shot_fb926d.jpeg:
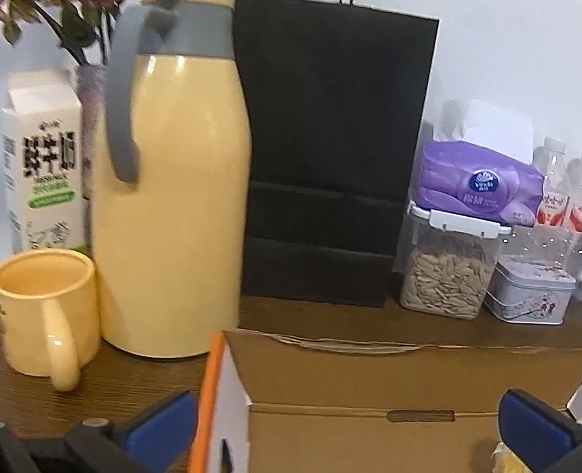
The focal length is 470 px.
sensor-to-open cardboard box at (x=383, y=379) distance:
13 inches
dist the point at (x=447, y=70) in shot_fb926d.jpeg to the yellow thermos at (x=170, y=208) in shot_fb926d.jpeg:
16 inches
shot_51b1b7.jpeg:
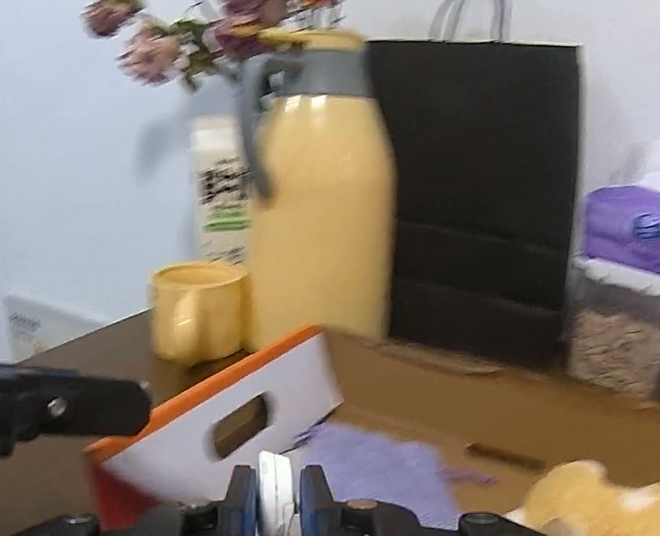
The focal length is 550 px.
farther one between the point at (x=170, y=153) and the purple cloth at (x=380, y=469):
the point at (x=170, y=153)
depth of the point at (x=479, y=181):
21 inches
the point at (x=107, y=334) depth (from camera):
23 inches
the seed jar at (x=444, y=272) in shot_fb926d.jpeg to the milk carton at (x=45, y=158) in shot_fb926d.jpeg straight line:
17 inches
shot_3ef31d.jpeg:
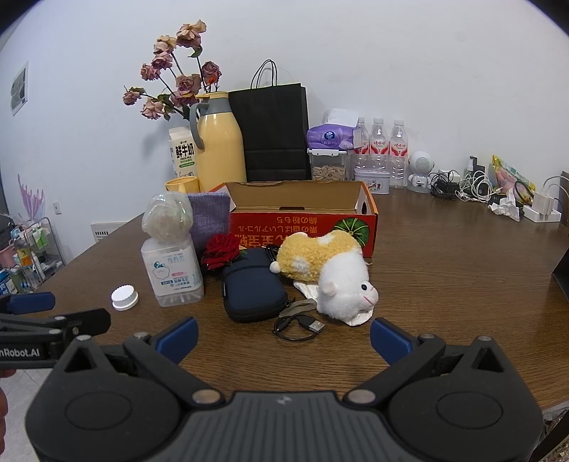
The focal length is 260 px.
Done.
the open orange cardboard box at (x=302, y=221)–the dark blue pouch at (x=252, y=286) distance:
5 inches
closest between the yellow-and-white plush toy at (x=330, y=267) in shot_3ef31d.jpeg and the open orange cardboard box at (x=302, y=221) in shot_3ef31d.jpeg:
the yellow-and-white plush toy
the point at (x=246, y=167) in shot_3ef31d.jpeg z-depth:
31 inches
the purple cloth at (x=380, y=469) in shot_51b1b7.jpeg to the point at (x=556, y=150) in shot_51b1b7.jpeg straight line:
14 inches
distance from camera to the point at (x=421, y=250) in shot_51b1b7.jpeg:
23 inches
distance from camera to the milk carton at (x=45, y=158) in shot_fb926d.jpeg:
16 inches
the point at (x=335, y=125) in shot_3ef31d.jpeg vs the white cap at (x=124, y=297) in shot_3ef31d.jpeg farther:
the point at (x=335, y=125) in shot_3ef31d.jpeg
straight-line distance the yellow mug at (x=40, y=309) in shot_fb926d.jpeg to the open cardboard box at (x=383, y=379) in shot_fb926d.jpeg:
10 inches
